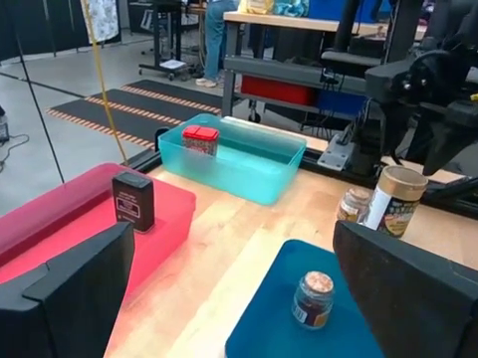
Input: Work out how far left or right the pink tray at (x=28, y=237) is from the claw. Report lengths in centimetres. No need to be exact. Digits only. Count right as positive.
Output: -25
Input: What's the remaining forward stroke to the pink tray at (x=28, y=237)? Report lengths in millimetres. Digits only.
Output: 297
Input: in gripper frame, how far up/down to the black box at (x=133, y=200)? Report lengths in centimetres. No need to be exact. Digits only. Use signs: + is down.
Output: 13
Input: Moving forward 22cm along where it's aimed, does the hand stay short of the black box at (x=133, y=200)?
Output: yes
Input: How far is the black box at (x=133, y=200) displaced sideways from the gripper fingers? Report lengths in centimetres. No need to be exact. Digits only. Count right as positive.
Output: -11
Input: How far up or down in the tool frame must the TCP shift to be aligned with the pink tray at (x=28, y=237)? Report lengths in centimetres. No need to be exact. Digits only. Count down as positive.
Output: 17
